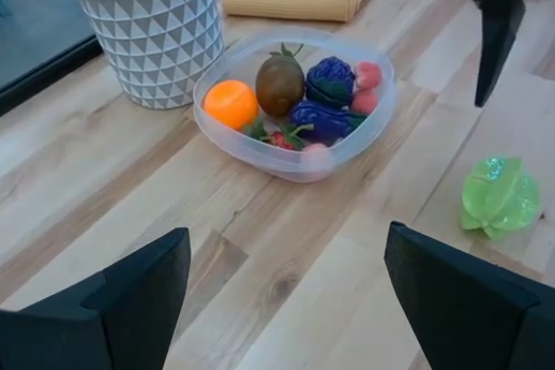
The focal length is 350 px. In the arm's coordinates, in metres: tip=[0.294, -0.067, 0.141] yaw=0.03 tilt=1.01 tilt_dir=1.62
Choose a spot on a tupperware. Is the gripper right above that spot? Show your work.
Tupperware: pixel (294, 165)
Where the gripper would land: (279, 351)
Error right in the image ≈ 0.017 m
Error up in the image ≈ 0.126 m
Image right, in the arm's axes = (cos(yaw), sin(yaw)) = (cos(0.03), sin(0.03)) = (1.000, 0.030)
Image up, in the arm's axes = (-sin(yaw), cos(yaw)) = (-0.030, 1.000)
Move = error right · image right + error up · image up = 0.017 · (1.000, 0.030) + 0.126 · (-0.030, 1.000) = (0.013, 0.127) m
Target = tip + move = (0.294, -0.067) + (0.013, 0.127) = (0.307, 0.060) m
Length of the move = √(0.013² + 0.127²) = 0.128 m
Lined up (within 0.02 m)? 0.128 ≥ 0.02, so no
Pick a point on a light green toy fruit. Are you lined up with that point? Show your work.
Light green toy fruit: pixel (500, 194)
Where the gripper would land: (279, 351)
Error right in the image ≈ 0.161 m
Error up in the image ≈ 0.089 m
Image right, in the arm's axes = (cos(yaw), sin(yaw)) = (cos(0.03), sin(0.03)) = (1.000, 0.030)
Image up, in the arm's axes = (-sin(yaw), cos(yaw)) = (-0.030, 1.000)
Move = error right · image right + error up · image up = 0.161 · (1.000, 0.030) + 0.089 · (-0.030, 1.000) = (0.158, 0.094) m
Target = tip + move = (0.294, -0.067) + (0.158, 0.094) = (0.452, 0.027) m
Length of the move = √(0.158² + 0.094²) = 0.184 m
Lined up (within 0.02 m)? 0.184 ≥ 0.02, so no
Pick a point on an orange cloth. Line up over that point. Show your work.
Orange cloth: pixel (305, 1)
Where the gripper would land: (279, 351)
Error right in the image ≈ 0.057 m
Error up in the image ≈ 0.419 m
Image right, in the arm's axes = (cos(yaw), sin(yaw)) = (cos(0.03), sin(0.03)) = (1.000, 0.030)
Image up, in the arm's axes = (-sin(yaw), cos(yaw)) = (-0.030, 1.000)
Move = error right · image right + error up · image up = 0.057 · (1.000, 0.030) + 0.419 · (-0.030, 1.000) = (0.044, 0.421) m
Target = tip + move = (0.294, -0.067) + (0.044, 0.421) = (0.338, 0.354) m
Length of the move = √(0.044² + 0.421²) = 0.423 m
Lined up before the move (within 0.02 m)? 0.423 ≥ 0.02, so no
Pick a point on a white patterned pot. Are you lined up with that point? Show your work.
White patterned pot: pixel (158, 25)
Where the gripper would land: (279, 351)
Error right in the image ≈ -0.099 m
Error up in the image ≈ 0.254 m
Image right, in the arm's axes = (cos(yaw), sin(yaw)) = (cos(0.03), sin(0.03)) = (1.000, 0.030)
Image up, in the arm's axes = (-sin(yaw), cos(yaw)) = (-0.030, 1.000)
Move = error right · image right + error up · image up = -0.099 · (1.000, 0.030) + 0.254 · (-0.030, 1.000) = (-0.107, 0.251) m
Target = tip + move = (0.294, -0.067) + (-0.107, 0.251) = (0.187, 0.184) m
Length of the move = √((-0.107)² + 0.251²) = 0.273 m
Lined up (within 0.02 m)? 0.273 ≥ 0.02, so no
